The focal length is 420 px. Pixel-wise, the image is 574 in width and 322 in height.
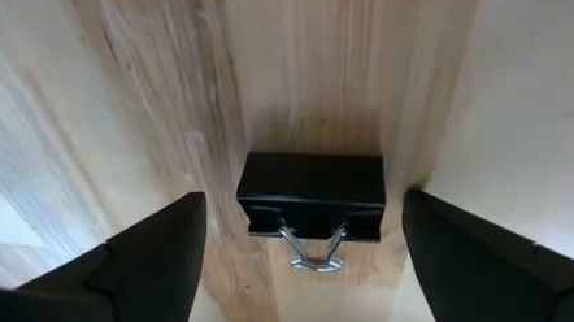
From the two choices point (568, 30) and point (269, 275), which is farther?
point (269, 275)

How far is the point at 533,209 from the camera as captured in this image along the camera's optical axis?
103 millimetres

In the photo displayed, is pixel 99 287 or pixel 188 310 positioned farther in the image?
pixel 188 310

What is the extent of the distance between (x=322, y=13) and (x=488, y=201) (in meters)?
0.063

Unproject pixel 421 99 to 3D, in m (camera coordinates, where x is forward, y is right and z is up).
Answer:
(0.082, 0.026, 0.012)

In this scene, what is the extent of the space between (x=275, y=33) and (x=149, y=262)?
0.149ft

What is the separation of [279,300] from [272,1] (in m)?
0.121

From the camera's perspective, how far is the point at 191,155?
0.104 meters

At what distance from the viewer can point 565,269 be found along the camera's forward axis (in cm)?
6.7

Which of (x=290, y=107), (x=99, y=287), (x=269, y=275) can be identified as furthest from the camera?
(x=269, y=275)

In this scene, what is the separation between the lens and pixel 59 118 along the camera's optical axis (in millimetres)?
99

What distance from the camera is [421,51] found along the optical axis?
74mm

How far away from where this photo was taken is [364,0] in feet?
0.225

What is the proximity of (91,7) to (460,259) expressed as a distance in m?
0.085

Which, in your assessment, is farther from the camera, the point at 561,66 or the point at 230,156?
the point at 230,156

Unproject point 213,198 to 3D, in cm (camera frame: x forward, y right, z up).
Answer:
(11.6, -2.0, -1.0)

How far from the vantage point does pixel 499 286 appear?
0.237 ft

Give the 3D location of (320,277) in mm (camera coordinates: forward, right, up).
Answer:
(143, 11, -39)

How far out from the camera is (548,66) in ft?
0.240

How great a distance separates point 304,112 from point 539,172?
0.173 feet

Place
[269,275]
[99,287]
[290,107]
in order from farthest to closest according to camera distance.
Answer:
1. [269,275]
2. [290,107]
3. [99,287]

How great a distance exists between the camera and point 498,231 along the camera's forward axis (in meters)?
0.082
